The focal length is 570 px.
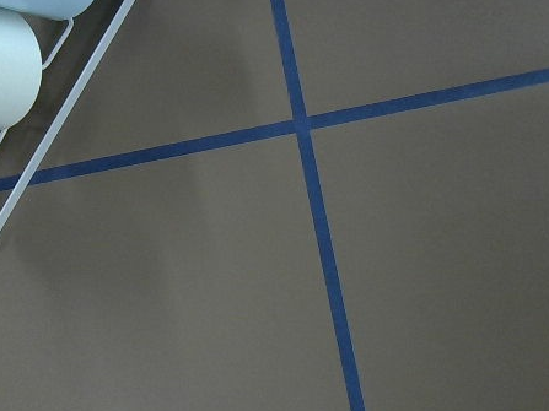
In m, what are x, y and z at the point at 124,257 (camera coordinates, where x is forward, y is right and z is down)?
(0.417, -0.111, 0.038)

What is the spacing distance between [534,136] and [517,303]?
0.12 metres

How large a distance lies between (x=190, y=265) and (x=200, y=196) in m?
0.05

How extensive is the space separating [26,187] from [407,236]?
0.28 meters

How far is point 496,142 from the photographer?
0.42m

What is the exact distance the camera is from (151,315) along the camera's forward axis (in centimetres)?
41.6

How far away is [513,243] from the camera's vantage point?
415 mm

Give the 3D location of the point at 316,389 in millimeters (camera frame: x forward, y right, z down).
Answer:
(414, 29, 131)

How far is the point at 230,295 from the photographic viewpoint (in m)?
0.42

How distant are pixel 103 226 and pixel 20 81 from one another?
13.4cm

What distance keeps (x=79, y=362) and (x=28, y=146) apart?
0.17m

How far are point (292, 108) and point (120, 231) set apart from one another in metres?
0.16

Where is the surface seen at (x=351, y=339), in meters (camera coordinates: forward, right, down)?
(0.414, 0.055, 0.095)

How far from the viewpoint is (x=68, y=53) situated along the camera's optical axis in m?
0.42

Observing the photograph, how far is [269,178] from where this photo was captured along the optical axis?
418 mm

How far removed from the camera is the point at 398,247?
0.41m

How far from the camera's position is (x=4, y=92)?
0.31 m

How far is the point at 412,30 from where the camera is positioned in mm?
419
